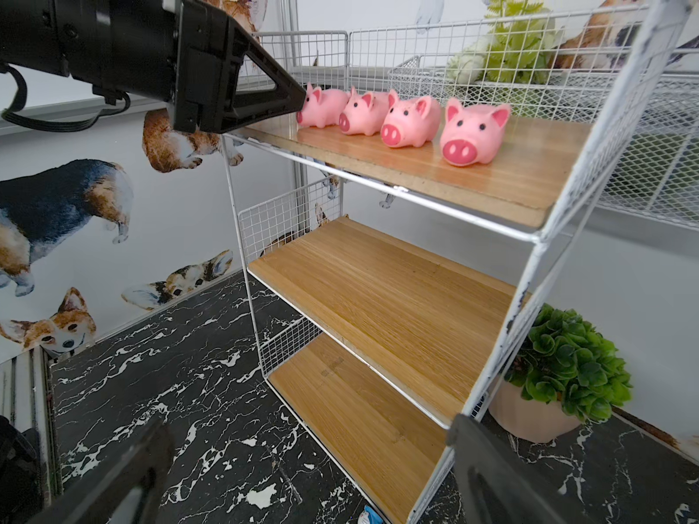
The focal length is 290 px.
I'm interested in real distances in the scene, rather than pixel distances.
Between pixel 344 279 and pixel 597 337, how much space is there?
0.315 meters

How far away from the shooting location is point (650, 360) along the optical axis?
18.97 inches

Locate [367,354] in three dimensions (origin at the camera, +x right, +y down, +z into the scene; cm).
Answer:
(1.5, 8.0, 27.6)

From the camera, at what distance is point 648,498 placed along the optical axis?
0.431 m

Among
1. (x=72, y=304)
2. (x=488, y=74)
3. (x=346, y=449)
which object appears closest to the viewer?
(x=488, y=74)

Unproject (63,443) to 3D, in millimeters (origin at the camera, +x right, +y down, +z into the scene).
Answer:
(-468, 279, 419)

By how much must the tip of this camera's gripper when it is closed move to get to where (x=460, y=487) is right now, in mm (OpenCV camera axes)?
(48, 17, 7)

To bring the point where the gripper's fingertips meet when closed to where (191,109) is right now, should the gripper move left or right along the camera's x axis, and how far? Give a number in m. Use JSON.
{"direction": "left", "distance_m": 0.085}

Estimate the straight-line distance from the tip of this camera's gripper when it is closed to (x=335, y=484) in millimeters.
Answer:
398

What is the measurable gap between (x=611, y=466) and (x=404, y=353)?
40.5 centimetres

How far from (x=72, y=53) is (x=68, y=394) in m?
0.611

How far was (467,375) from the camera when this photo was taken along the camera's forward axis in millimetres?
262

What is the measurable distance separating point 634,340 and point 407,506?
0.399 m

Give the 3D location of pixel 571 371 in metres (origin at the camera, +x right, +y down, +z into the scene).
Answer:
(0.251, 0.118, 0.372)

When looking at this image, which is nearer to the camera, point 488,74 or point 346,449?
point 488,74

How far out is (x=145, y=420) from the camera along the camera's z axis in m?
0.458

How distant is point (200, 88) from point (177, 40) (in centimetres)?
2.5

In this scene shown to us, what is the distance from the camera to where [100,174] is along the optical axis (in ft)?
1.734

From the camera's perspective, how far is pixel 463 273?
1.235ft

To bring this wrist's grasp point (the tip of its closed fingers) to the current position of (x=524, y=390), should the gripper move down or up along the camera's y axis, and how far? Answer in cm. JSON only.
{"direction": "down", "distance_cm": 9.6}

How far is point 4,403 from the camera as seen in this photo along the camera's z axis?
1.506 feet

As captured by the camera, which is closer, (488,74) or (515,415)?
(488,74)

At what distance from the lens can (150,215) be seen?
62.3 cm

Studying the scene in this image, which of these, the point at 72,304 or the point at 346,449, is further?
the point at 72,304

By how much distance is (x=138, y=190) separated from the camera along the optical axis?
0.588 meters

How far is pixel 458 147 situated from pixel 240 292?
650 millimetres

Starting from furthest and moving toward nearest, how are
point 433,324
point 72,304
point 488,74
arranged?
1. point 72,304
2. point 488,74
3. point 433,324
